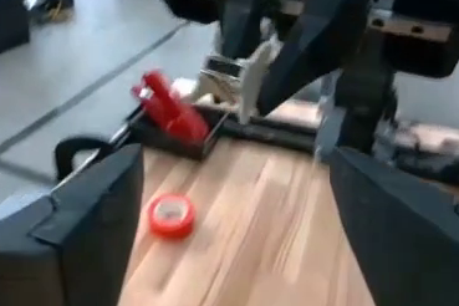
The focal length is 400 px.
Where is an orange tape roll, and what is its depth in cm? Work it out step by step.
Position in the image: (171, 209)
Edge pixels: (171, 194), (171, 239)
Size in the image = 239 - 194 = 45 px
True size: about 6.1 cm
Depth = focal length * true size / size in the image = 400 * 6.1 / 45 = 54.2 cm
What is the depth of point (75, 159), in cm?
65.5
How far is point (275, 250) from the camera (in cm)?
50.4
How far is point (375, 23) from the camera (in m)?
0.225
